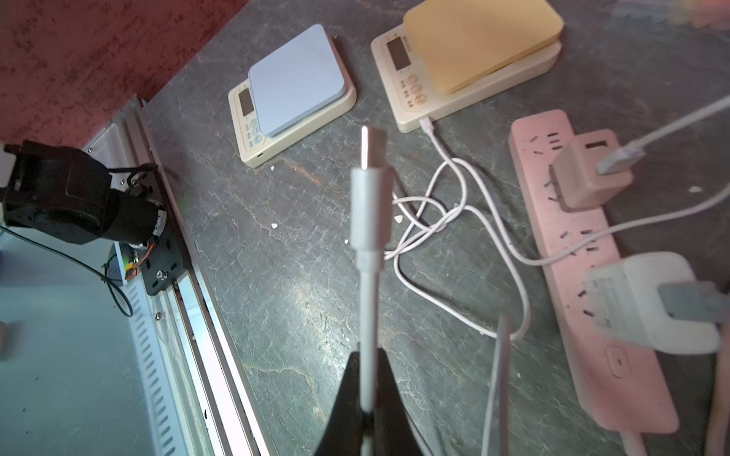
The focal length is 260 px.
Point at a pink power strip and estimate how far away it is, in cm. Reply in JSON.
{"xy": [622, 390], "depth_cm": 16.9}
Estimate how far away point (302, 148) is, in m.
0.348
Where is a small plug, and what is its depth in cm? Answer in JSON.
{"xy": [584, 189], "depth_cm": 17.4}
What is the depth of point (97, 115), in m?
0.509
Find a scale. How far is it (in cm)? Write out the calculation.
Position in the image: (297, 89)
Edges: (234, 127), (341, 61)
Size in the image = √((341 - 234)² + (127 - 61)²) = 126 px
Actual size ≈ 17.8 cm
Depth = focal length × actual size / size in the image = 260 × 17.8 / 126 = 36.7 cm
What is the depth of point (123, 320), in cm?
36.3
